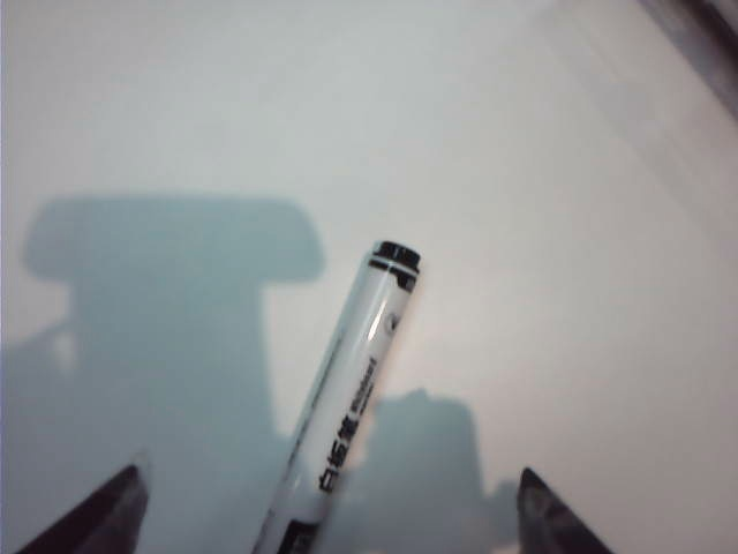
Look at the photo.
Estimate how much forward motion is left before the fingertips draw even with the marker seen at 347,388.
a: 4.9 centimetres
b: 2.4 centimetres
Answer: a
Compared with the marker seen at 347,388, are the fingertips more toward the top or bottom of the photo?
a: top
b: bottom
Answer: b
